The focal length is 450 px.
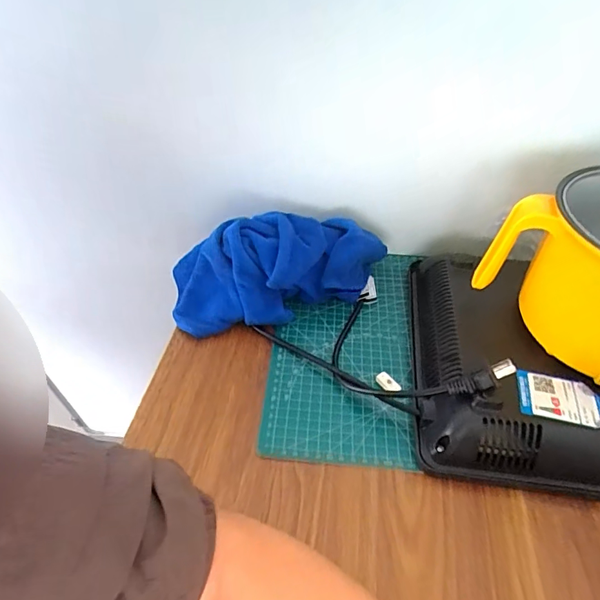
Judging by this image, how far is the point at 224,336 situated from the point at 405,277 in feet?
0.782

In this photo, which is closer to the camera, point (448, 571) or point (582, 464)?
point (448, 571)

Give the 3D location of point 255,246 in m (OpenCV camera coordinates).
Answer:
(-0.047, -0.056, 0.476)

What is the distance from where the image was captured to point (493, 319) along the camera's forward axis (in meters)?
0.460

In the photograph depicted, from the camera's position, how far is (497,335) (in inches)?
17.79

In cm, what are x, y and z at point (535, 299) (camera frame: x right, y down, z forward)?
(21.9, 0.0, 41.7)

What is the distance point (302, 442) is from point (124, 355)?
58.4cm

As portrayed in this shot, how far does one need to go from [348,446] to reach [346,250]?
0.693 ft

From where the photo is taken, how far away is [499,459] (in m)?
0.366

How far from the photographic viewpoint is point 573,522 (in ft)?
1.169

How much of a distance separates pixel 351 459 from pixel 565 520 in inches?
6.82

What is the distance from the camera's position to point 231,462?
1.258ft

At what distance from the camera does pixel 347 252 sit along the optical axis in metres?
0.499

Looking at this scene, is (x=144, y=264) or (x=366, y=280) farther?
(x=144, y=264)

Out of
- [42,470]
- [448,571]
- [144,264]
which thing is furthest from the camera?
[144,264]

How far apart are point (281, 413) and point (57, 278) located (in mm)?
523

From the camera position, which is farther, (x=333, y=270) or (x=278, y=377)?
(x=333, y=270)

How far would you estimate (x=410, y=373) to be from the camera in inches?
17.92

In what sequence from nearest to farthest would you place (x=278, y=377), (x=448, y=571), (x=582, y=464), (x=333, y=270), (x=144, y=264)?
1. (x=448, y=571)
2. (x=582, y=464)
3. (x=278, y=377)
4. (x=333, y=270)
5. (x=144, y=264)

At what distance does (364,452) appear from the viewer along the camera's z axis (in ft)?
1.289

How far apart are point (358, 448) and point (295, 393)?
80 mm

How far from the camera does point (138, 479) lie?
0.228 meters

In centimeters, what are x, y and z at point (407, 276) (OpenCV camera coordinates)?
(13.5, -3.0, 56.3)
